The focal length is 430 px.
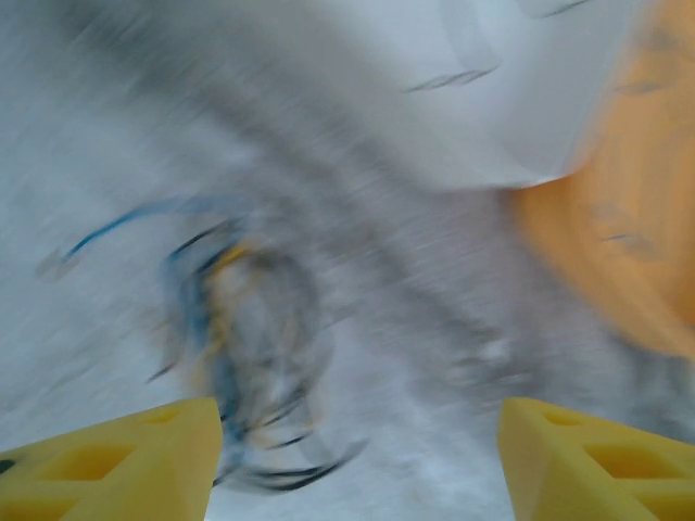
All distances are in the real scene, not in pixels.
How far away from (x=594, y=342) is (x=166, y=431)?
1.224ft

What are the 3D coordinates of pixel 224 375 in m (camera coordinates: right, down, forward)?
(-0.066, 0.058, 0.217)

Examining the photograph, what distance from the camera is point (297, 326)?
23.6 centimetres

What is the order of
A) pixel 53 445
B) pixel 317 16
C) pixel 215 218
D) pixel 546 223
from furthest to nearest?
pixel 546 223
pixel 317 16
pixel 215 218
pixel 53 445

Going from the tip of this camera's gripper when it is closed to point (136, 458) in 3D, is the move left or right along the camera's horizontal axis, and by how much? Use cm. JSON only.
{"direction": "left", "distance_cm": 3.5}

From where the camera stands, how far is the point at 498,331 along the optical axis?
1.005ft

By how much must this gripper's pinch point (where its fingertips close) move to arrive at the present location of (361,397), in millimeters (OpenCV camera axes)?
(4, 46, 161)

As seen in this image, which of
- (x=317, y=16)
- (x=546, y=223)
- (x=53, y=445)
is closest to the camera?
(x=53, y=445)

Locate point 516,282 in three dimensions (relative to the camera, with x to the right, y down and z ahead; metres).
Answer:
(0.121, 0.016, 0.315)

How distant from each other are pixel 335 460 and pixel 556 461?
0.657 feet

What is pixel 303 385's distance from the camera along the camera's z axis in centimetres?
23.7

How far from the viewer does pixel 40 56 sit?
7.16 inches

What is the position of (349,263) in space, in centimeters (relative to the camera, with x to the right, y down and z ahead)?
(-0.2, 0.1, 25.1)

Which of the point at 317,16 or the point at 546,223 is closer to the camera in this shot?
the point at 317,16

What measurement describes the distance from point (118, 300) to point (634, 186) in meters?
0.412

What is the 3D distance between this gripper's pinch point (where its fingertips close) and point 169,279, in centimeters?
14.6

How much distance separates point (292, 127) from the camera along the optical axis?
9.25 inches

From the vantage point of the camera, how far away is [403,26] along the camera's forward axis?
0.264 meters

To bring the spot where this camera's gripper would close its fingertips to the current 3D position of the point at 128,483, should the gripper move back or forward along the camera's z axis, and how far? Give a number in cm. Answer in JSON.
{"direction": "back", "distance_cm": 3.3}

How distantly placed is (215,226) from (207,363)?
2.71 inches

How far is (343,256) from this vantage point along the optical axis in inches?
9.80

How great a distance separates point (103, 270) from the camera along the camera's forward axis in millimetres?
192

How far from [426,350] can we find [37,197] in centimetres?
22.3

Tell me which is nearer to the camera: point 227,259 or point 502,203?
point 227,259

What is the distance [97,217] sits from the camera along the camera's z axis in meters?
0.191

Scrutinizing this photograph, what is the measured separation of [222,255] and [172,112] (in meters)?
0.074

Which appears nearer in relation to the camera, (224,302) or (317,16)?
(224,302)
